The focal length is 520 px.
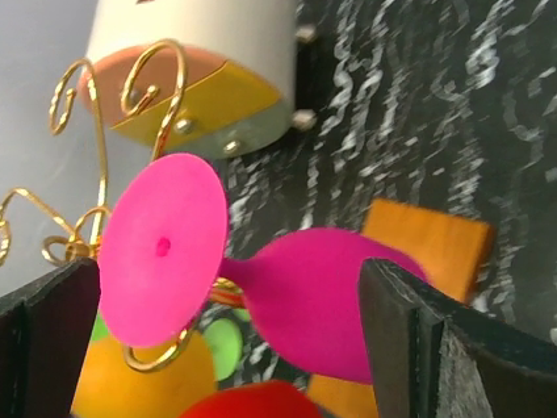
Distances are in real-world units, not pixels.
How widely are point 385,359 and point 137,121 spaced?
1.753 feet

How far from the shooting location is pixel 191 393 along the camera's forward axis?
0.37m

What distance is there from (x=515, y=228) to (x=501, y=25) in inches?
7.94

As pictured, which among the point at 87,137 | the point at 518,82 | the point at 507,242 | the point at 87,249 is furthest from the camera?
the point at 87,137

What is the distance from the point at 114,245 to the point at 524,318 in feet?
1.13

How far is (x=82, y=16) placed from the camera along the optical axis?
0.81m

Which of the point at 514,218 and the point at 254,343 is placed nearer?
the point at 514,218

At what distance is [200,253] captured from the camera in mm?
180

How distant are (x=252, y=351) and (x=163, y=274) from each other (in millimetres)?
445

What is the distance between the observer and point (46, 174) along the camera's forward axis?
2.599 ft

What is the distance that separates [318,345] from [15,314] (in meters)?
0.17

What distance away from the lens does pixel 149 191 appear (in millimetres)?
209

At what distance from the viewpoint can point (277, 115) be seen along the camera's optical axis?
22.79 inches

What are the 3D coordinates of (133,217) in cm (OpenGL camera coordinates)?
(-6.0, -0.4, -21.1)

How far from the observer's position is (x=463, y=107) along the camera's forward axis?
0.51 m

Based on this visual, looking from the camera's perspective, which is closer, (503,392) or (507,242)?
(503,392)

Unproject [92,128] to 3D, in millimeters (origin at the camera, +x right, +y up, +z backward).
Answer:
(-308, 133, -840)

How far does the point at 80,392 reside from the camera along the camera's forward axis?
348 millimetres

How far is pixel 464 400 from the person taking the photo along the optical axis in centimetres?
8.0

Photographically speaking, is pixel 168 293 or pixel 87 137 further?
pixel 87 137

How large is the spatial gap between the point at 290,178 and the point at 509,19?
289 millimetres

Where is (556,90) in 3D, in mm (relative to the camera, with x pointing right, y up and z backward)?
(239, 102, -452)

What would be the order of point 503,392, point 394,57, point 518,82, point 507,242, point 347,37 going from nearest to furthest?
point 503,392
point 507,242
point 518,82
point 394,57
point 347,37
